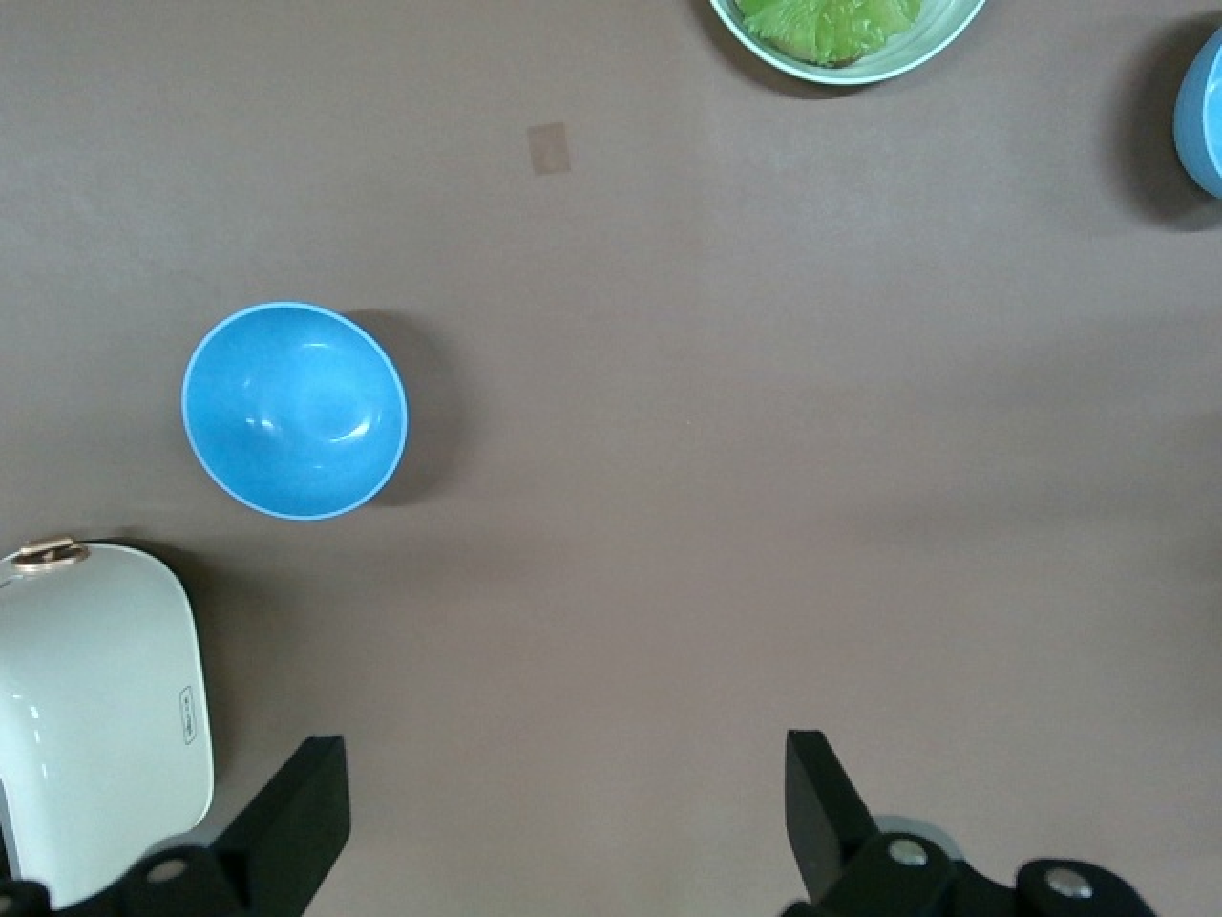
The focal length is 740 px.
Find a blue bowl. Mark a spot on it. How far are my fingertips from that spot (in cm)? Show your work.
Where the fingertips would meet: at (570, 746), depth ≈ 16.4 cm
Blue bowl: at (294, 402), depth ≈ 49.0 cm
Forward = object depth − fingertip depth = 49.0 − 16.4 = 32.6 cm
Right of the fingertips ≈ -20.3 cm
Down from the fingertips ≈ -10.5 cm
Total distance = √(forward² + right² + down²) = √(32.6² + (-20.3)² + (-10.5)²) = 39.8 cm
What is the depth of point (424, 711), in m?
0.56
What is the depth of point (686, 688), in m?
0.56
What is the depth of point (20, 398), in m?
0.49
